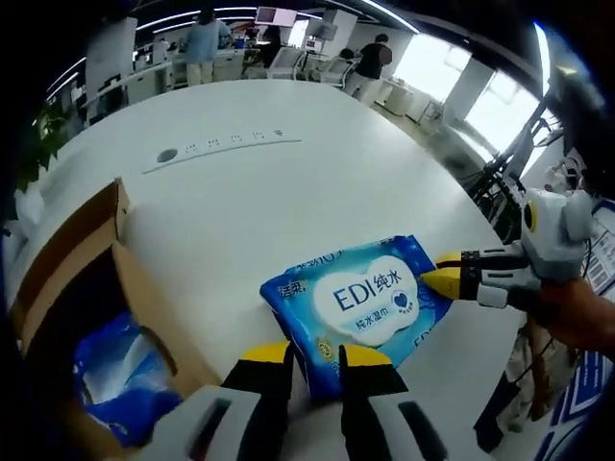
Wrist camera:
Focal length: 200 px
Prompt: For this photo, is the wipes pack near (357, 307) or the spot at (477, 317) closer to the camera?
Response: The wipes pack near (357, 307) is in front.

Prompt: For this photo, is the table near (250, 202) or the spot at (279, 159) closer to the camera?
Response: The table near (250, 202) is in front.

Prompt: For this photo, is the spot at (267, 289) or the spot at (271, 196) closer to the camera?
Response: The spot at (267, 289) is in front.

